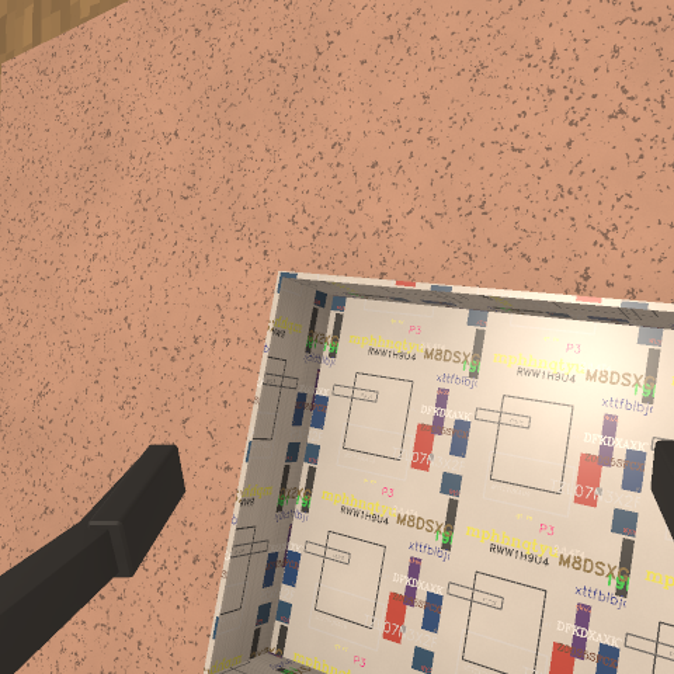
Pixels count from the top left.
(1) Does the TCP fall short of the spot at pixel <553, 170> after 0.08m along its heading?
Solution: Yes.
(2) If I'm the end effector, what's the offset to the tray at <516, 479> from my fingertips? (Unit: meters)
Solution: 0.035m to the right, 0.090m down and 0.133m forward to get there.
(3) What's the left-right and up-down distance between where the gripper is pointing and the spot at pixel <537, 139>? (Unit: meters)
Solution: Translate 0.045m to the right and 0.042m up.
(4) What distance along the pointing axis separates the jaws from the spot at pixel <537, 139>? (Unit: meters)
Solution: Still 0.211m.
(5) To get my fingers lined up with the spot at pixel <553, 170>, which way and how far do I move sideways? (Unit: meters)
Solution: Best guess: 0.052m to the right.
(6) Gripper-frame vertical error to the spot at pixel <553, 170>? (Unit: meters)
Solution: 0.030m up.
